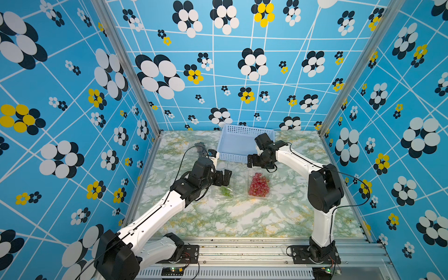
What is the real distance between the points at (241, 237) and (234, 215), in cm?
10.2
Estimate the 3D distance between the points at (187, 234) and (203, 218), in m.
0.103
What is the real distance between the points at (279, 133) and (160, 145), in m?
0.830
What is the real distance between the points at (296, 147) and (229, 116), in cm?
49.1
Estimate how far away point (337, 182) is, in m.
0.535
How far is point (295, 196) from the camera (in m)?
0.926
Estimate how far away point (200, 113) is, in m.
1.147
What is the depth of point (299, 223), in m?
0.835
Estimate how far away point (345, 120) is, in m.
1.020
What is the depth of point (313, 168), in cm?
55.2
